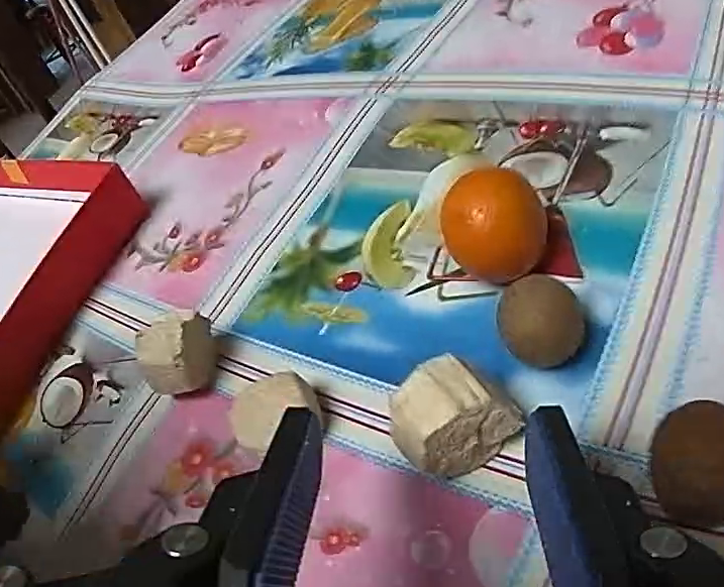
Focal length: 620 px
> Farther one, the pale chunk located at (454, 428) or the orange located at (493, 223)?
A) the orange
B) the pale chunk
A
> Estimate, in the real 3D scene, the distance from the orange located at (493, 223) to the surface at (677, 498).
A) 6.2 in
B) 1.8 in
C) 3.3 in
C
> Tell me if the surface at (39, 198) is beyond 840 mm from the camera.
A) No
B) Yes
A
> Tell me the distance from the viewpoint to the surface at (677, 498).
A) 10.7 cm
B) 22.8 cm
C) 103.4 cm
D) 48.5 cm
A
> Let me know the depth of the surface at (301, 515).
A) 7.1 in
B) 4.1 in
B
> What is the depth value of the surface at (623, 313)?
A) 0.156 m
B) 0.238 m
A
